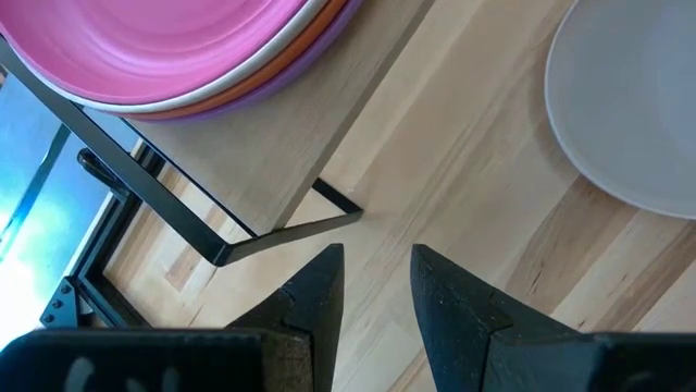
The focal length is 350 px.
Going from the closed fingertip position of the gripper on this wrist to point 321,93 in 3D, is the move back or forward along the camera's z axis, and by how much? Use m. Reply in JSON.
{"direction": "forward", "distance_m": 0.046}

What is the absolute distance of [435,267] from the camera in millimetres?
87

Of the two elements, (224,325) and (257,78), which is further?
(224,325)

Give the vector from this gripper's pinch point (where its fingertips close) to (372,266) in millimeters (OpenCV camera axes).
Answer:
(8, 37, 187)

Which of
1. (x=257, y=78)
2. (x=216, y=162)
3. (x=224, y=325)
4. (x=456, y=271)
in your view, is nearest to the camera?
(x=456, y=271)

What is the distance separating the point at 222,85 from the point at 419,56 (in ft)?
0.707

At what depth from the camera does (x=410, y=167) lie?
29.0 cm

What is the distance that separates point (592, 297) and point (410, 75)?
21.6cm

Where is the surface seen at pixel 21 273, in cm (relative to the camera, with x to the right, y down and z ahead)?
(-40.3, 9.1, 42.6)

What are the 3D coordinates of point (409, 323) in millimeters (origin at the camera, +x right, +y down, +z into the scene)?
(48, 101, 287)

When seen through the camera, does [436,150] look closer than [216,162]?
No

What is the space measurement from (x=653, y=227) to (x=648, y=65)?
0.368 feet

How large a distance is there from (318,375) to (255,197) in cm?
11.4

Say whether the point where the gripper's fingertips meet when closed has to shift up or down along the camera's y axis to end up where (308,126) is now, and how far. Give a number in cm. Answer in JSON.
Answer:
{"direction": "up", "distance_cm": 5.1}

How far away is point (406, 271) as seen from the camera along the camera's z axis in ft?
0.948

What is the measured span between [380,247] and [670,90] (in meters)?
0.233

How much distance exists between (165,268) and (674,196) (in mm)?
434

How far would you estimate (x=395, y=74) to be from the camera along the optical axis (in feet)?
0.970

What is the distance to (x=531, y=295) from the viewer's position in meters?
0.261

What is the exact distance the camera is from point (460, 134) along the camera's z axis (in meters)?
0.279

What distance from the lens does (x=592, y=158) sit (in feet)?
0.826

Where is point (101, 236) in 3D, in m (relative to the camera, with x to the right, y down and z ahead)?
(-0.262, 0.039, 0.366)

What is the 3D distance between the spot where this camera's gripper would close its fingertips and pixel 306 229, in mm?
69

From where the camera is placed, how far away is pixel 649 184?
0.785ft

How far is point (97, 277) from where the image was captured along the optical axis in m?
0.378

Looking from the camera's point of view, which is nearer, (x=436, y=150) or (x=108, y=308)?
(x=436, y=150)

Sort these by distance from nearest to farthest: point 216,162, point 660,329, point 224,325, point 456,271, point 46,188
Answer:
point 456,271 → point 216,162 → point 660,329 → point 224,325 → point 46,188
